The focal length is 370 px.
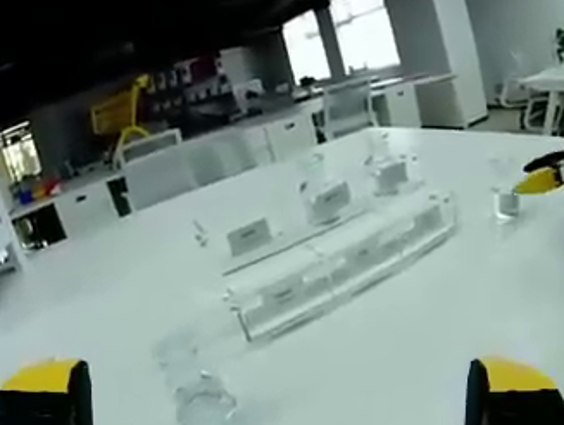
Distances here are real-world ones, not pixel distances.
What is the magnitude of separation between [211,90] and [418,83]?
9.549ft

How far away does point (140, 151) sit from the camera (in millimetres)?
2214

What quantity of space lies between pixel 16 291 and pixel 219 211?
0.555 m

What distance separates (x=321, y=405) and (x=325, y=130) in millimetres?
2737

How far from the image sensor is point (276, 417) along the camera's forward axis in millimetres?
285

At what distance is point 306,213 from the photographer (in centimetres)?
46.4

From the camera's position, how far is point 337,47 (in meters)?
5.359

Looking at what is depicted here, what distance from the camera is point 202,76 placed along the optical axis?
481.7 cm

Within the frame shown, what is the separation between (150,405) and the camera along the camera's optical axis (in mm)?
323

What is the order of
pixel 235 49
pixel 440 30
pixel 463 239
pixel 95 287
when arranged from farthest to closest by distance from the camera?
pixel 235 49
pixel 440 30
pixel 95 287
pixel 463 239

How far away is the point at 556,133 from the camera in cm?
181.5

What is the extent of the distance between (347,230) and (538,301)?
251 millimetres

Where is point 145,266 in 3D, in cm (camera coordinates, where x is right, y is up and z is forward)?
(-26.4, -10.8, 67.2)

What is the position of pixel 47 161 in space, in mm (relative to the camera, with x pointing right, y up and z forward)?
(-3137, 633, 4125)

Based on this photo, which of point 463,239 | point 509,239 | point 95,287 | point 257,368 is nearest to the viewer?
point 257,368

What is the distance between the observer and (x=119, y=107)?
95.27 inches

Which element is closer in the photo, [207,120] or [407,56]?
[407,56]

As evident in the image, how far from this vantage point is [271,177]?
3.558 feet

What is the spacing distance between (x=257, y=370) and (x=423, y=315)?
0.596 feet

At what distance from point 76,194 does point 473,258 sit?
7.927 feet

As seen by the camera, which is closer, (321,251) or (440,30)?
(321,251)

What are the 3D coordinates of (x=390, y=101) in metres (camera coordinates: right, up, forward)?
(0.978, 0.985, 3.064)

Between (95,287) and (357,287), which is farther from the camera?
(95,287)
